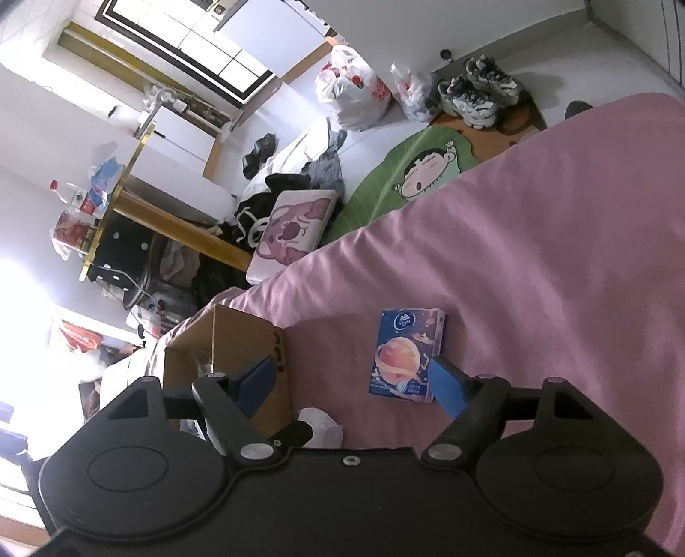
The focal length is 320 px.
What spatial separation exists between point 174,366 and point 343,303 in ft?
0.820

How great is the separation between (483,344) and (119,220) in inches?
58.95

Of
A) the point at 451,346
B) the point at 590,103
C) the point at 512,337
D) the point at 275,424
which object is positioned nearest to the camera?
the point at 512,337

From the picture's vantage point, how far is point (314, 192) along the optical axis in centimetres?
109.7

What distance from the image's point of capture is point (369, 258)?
12.06 inches

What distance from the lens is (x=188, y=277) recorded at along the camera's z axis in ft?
4.753

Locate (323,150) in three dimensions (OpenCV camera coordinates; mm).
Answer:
(-125, -571, 1290)

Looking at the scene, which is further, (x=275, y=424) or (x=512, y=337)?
(x=275, y=424)

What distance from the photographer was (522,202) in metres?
0.216

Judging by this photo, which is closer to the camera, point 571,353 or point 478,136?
point 571,353

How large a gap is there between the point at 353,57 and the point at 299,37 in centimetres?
111.1

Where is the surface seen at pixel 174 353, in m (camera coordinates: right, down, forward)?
(-0.239, 0.094, 0.374)

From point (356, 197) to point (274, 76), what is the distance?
2092 mm

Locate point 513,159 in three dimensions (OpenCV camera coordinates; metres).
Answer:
(0.138, -0.106, 0.234)

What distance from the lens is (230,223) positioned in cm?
142.8

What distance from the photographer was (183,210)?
1.459 meters

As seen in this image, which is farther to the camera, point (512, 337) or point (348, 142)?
point (348, 142)

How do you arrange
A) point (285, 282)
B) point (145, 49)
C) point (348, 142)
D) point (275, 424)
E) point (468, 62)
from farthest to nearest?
point (145, 49), point (348, 142), point (468, 62), point (285, 282), point (275, 424)

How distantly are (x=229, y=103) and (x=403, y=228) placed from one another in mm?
2982

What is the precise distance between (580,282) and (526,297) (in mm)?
40

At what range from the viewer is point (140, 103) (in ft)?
6.658

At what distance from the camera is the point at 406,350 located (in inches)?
9.17

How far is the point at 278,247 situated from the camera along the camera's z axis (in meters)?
1.063
